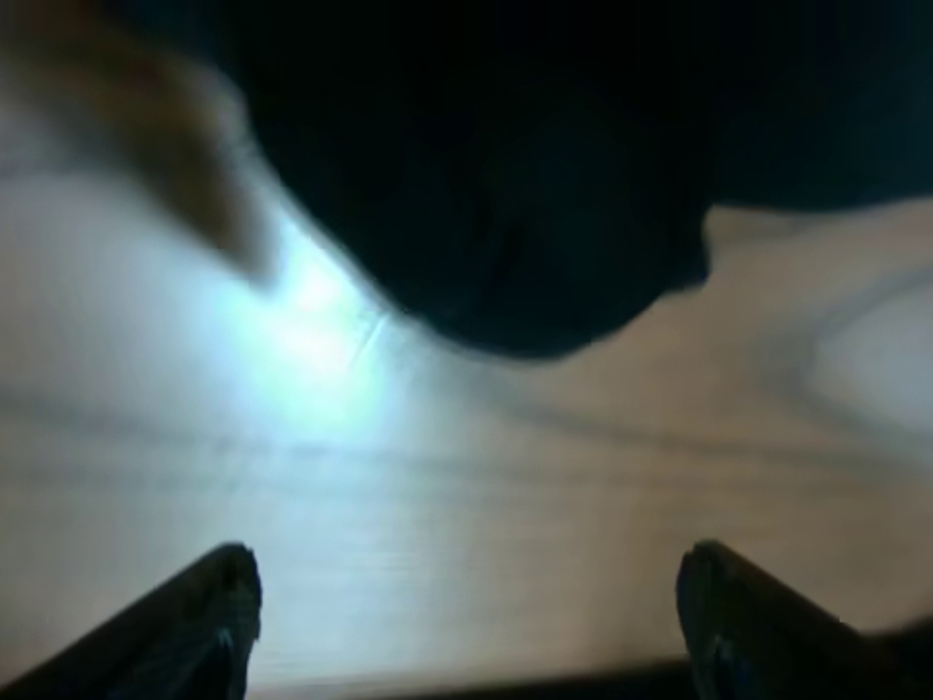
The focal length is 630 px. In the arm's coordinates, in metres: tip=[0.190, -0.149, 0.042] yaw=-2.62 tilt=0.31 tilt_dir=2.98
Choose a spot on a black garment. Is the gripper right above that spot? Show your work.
Black garment: pixel (508, 139)
Going straight down, the gripper lands at: (408, 358)
Error right in the image ≈ 0.020 m
Error up in the image ≈ 0.047 m
Image right, in the arm's axes = (cos(yaw), sin(yaw)) = (cos(-2.62), sin(-2.62)) = (-0.867, -0.498)
Image up, in the arm's axes = (-sin(yaw), cos(yaw)) = (0.498, -0.867)
Move = error right × image right + error up × image up = 0.020 × (-0.867, -0.498) + 0.047 × (0.498, -0.867) = (0.006, -0.051) m
Target = tip + move = (0.190, -0.149) + (0.006, -0.051) = (0.196, -0.200) m
Distance to move = √(0.006² + (-0.051)²) = 0.051 m
Lined up (within 0.02 m)? 0.051 ≥ 0.02, so no
